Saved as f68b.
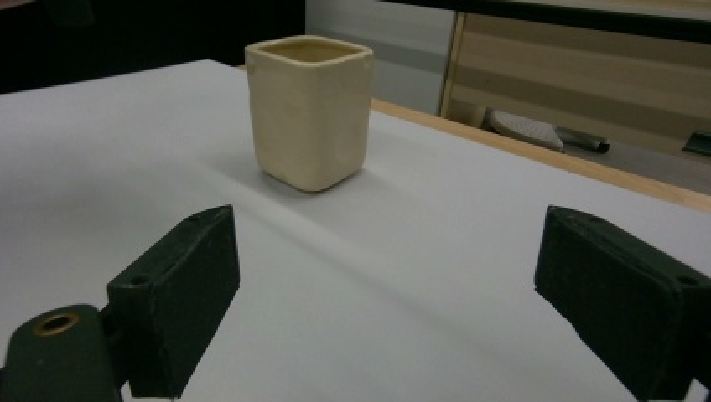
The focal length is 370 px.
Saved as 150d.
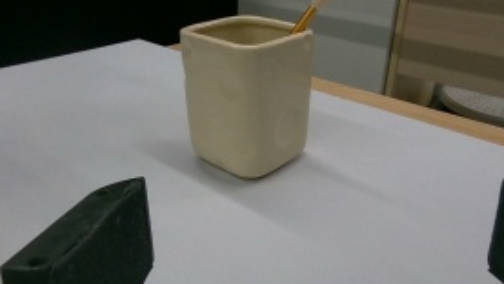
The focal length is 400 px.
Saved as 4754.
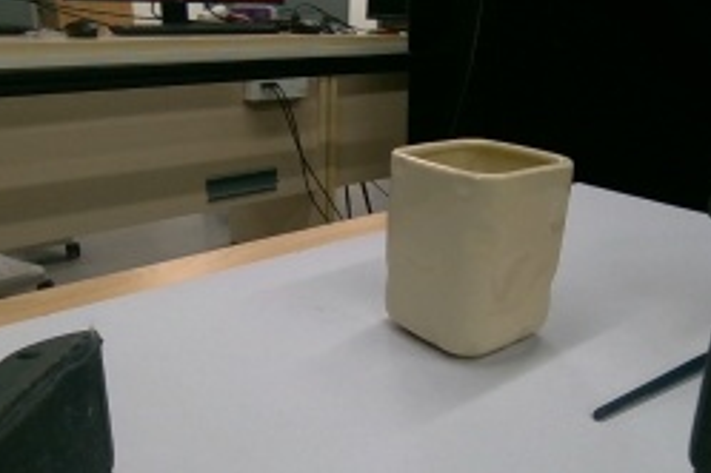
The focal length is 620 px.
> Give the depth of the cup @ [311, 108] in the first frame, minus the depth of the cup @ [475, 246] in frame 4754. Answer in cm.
-6
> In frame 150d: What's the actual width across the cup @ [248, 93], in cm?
9
